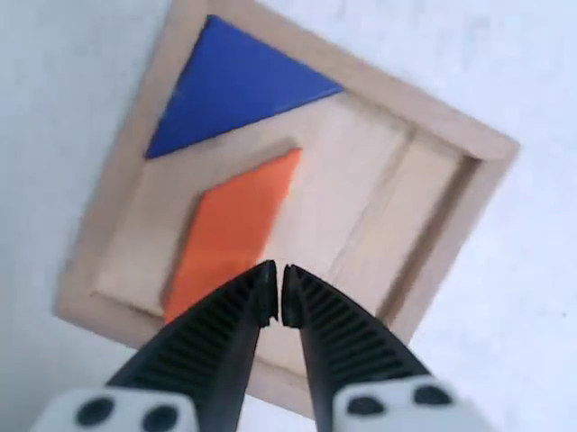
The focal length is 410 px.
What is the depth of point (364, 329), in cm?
9.5
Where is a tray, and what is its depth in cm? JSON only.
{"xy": [423, 225], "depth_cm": 15.0}
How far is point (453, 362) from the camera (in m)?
0.163
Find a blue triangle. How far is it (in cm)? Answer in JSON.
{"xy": [234, 85], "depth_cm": 13.5}
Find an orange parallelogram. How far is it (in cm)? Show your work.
Pixel: (230, 225)
Opposite edges: (192, 218), (264, 249)
Apparent size = √((264 − 192)² + (249 − 218)²) = 78 px
True size ≈ 2.8 cm
Distance from the camera = focal length × true size / apparent size = 410 × 2.8 / 78 = 14.7 cm
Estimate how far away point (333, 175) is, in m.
0.145
